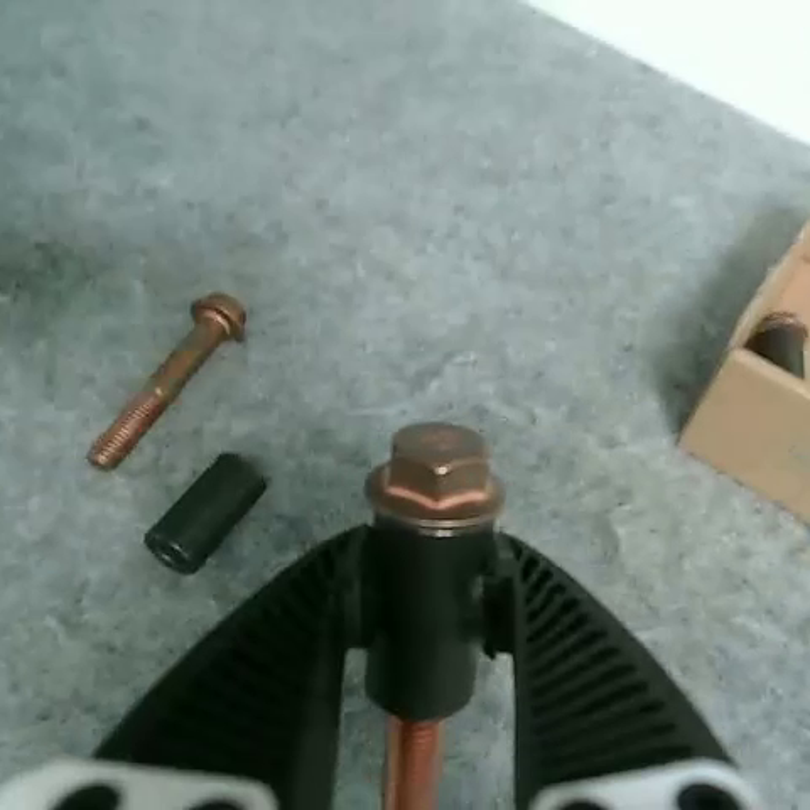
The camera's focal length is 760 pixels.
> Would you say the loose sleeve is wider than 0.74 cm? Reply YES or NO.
YES
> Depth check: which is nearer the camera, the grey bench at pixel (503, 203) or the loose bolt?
the loose bolt
